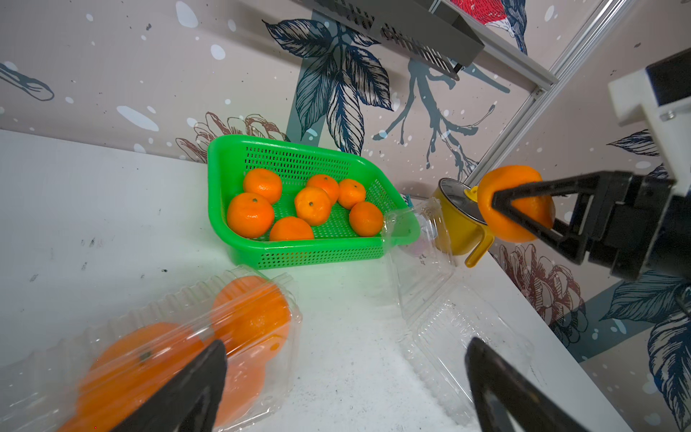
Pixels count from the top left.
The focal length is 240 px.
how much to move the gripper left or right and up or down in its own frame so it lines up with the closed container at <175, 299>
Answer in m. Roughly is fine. It's 0.22 metres to the left and 0.15 metres down.
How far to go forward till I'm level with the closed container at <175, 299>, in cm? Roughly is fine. That'd be 17 centimetres.
